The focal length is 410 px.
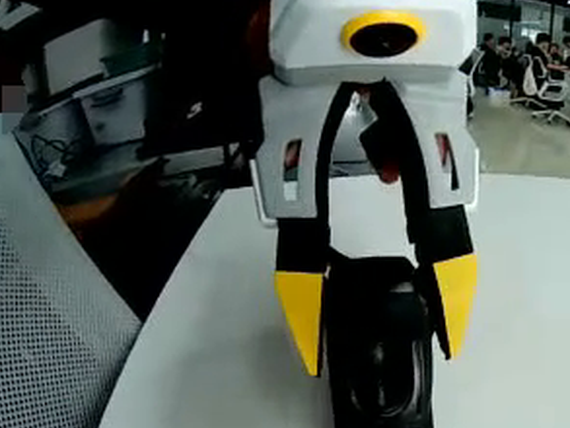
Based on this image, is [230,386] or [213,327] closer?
[230,386]

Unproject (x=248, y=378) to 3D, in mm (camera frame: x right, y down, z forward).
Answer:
(-25, 97, 236)

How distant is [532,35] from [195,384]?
6.160 metres

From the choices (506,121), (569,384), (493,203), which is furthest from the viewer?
(506,121)

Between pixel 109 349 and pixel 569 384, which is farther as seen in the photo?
pixel 109 349

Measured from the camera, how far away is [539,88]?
4295 mm

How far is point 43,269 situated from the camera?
9.98 inches

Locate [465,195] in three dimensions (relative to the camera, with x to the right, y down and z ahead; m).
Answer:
(0.079, -0.011, 0.171)

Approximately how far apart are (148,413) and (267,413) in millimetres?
78

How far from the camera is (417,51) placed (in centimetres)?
13.2

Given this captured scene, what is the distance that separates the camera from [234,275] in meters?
0.350

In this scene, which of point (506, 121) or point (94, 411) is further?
point (506, 121)

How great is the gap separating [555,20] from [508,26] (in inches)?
27.65

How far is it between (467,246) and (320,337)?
0.254 feet

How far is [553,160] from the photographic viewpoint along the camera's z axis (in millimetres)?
2872

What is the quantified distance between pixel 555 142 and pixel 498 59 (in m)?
1.998

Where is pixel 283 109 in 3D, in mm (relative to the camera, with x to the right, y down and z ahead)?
(-2, -44, 170)

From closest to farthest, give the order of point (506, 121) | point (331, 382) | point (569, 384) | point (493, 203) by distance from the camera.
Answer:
point (331, 382) < point (569, 384) < point (493, 203) < point (506, 121)

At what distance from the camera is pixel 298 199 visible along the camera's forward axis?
0.172 m

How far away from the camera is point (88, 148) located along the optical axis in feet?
4.338

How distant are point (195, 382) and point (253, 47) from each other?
19.2 centimetres

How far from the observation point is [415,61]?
13.9 centimetres

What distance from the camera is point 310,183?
172 mm
